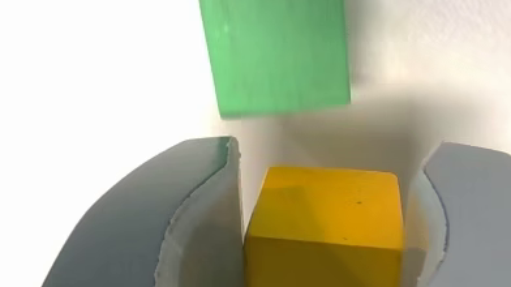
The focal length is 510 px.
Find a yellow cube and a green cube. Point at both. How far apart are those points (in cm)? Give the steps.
Yellow cube: at (323, 243), depth ≈ 11.8 cm
Green cube: at (274, 17), depth ≈ 13.7 cm
Difference across the image ≈ 5.9 cm
Depth difference = 13.7 − 11.8 = 1.9 cm
Distance = √(difference across the image² + depth difference²) = √(5.9² + 1.9²) = 6.2 cm
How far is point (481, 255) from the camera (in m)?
0.073
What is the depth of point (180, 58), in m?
0.187
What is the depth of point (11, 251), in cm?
24.2
